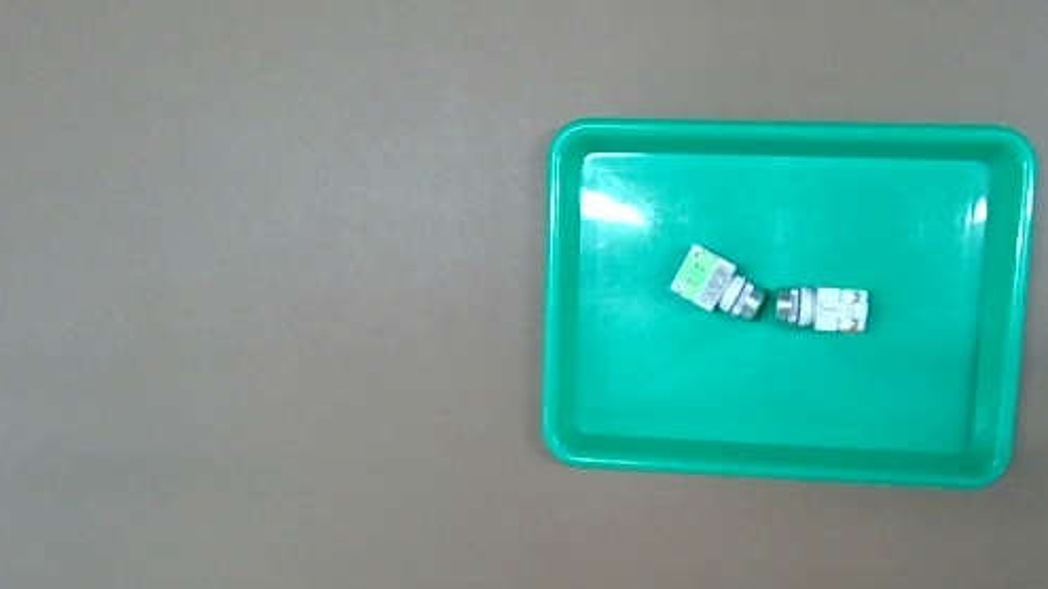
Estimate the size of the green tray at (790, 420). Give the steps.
True size ≈ 34.0 cm
Edges: (545, 293), (1025, 308)
Apparent size = √((1025 − 545)² + (308 − 293)²) = 480 px
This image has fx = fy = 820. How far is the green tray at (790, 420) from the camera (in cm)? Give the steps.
Depth = focal length × true size / apparent size = 820 × 34.0 / 480 = 58.1 cm
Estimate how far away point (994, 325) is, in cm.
58.1
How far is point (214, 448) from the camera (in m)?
0.665
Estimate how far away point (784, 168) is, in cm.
59.1
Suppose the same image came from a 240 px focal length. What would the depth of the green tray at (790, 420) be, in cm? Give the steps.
Depth = focal length × true size / apparent size = 240 × 34.0 / 480 = 17.0 cm
